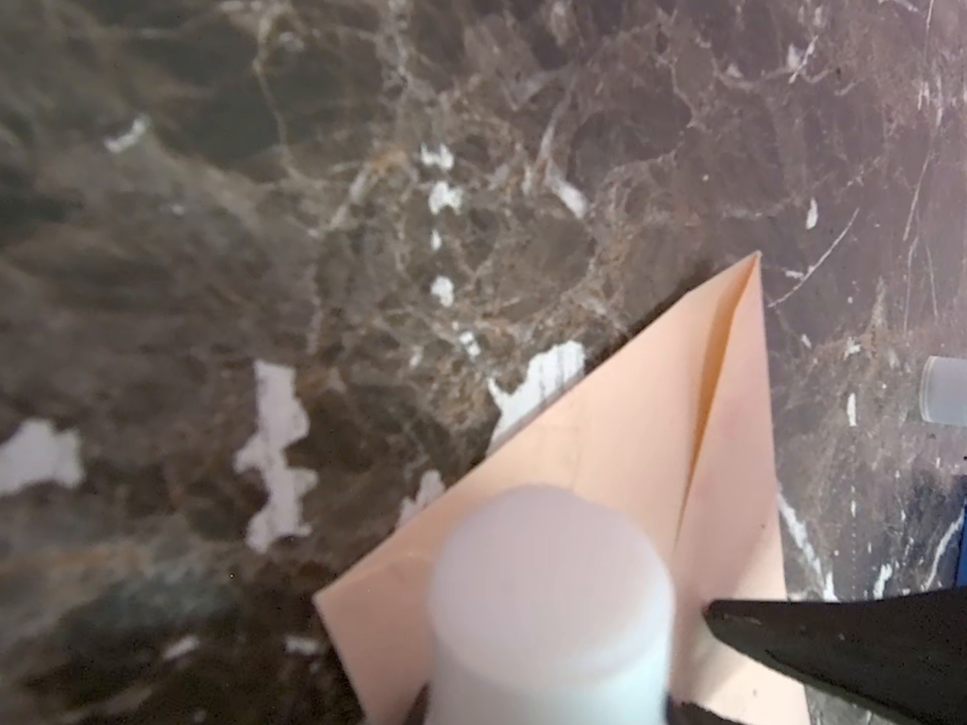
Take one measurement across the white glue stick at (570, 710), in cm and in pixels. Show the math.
True size ≈ 2.1 cm
Opposite edges: (429, 707), (664, 713)
Size in the image = √((664 − 429)² + (713 − 707)²) = 235 px
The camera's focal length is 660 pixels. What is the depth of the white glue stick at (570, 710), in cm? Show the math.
Depth = focal length × true size ÷ size in the image = 660 × 2.1 ÷ 235 = 5.9 cm
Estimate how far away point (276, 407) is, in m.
0.08
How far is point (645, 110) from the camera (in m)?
0.12
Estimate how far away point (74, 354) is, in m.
0.06
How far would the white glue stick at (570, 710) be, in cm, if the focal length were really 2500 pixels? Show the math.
Depth = focal length × true size ÷ size in the image = 2500 × 2.1 ÷ 235 = 22.3 cm
